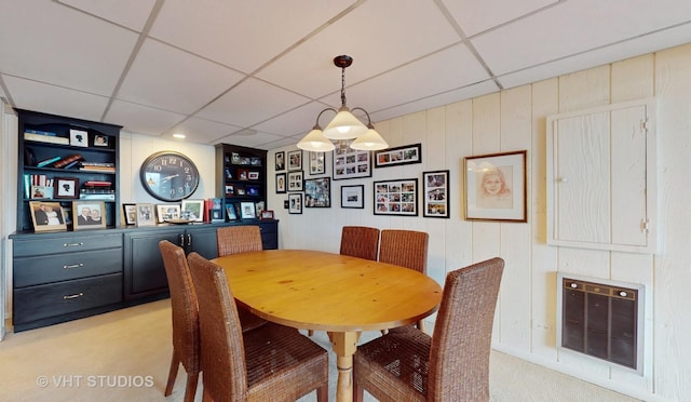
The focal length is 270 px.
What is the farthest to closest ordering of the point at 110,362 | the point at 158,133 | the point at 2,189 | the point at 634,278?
the point at 158,133, the point at 2,189, the point at 110,362, the point at 634,278

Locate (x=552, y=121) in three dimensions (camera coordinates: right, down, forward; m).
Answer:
(1.51, -0.58, 1.98)

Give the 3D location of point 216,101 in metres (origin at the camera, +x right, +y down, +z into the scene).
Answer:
(-1.15, -0.89, 2.43)

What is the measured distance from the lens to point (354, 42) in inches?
61.6

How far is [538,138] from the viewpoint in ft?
6.86

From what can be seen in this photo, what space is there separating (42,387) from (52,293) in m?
1.27

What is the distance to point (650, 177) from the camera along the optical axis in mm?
1652

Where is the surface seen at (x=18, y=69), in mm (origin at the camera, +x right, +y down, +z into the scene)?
(-2207, -887, 1841)

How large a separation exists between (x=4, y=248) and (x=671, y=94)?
211 inches

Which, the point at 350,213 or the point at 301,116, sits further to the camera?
the point at 350,213

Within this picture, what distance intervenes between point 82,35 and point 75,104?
1.49 metres

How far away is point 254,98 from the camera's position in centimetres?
238

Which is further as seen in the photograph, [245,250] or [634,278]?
[245,250]

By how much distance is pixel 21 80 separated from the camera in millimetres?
2014

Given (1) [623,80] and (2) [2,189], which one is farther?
(2) [2,189]

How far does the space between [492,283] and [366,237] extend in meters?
1.53

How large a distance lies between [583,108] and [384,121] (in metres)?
1.71

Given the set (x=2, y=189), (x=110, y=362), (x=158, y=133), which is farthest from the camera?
(x=158, y=133)

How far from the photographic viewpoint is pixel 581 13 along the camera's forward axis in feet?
4.37

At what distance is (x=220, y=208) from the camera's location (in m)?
4.19

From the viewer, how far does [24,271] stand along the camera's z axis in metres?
2.52

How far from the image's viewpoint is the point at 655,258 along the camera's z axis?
1672 mm

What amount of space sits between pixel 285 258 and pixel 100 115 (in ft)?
8.26
